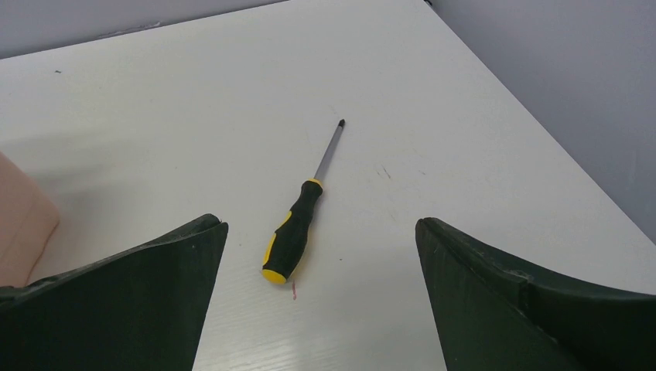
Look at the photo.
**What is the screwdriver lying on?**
A flat white surface

**Depth check: is the point at column 165, row 272 in front of the screwdriver seen at column 300, row 220 from the camera's point of view? Yes or no?**
Yes

**How much farther off is the point at column 273, row 79 than the point at column 115, row 167?**
About 7.4 centimetres

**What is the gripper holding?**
The gripper isn't holding anything; its jaws are open.

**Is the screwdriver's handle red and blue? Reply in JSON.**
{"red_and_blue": false, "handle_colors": ["black", "yellow"]}

**The spot seen at column 23, row 224 nearer to the lens than the point at column 580, row 120? Yes or no?**
Yes

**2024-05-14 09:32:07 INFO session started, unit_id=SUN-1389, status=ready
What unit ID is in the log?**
The unit ID in the log is SUN-1389.

